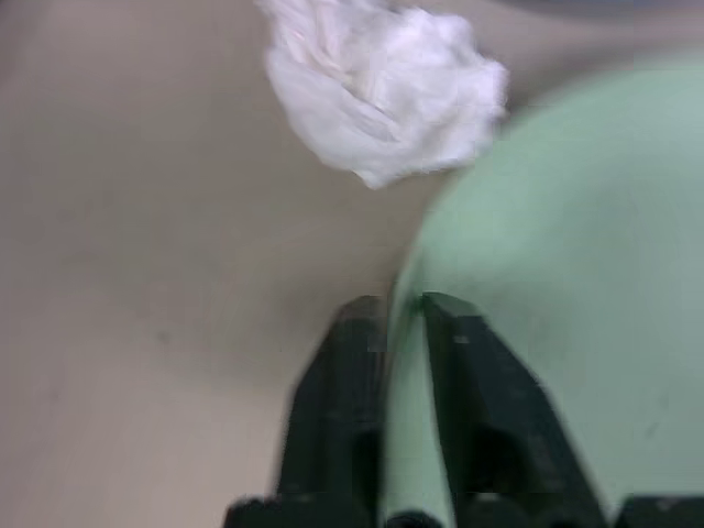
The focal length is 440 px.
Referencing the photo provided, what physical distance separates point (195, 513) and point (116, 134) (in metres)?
0.10

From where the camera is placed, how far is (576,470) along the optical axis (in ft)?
0.20

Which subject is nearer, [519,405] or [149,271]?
[519,405]

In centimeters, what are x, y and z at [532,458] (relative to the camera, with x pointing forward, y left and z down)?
(6.2, -2.7, 2.8)

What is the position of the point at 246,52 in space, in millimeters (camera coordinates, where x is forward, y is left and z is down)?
(122, 28, -60)

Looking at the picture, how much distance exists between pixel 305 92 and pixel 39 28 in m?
0.08

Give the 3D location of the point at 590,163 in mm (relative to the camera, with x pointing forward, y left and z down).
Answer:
(111, -63, -26)

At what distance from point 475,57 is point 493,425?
94 mm

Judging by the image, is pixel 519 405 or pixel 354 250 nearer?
pixel 519 405

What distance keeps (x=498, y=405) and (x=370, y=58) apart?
8.5 centimetres

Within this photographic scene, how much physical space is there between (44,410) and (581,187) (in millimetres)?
150

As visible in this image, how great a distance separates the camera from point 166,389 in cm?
11.3

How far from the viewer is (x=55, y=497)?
0.357 ft

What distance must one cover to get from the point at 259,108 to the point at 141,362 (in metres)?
0.08

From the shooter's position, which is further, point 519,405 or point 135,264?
point 135,264

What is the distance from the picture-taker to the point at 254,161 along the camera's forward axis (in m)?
0.12

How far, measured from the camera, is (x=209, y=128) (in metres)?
0.12

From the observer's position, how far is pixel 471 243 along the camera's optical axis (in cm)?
10.6

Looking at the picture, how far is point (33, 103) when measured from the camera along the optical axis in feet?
0.39

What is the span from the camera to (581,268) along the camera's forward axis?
0.11 meters

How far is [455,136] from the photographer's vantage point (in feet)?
0.37
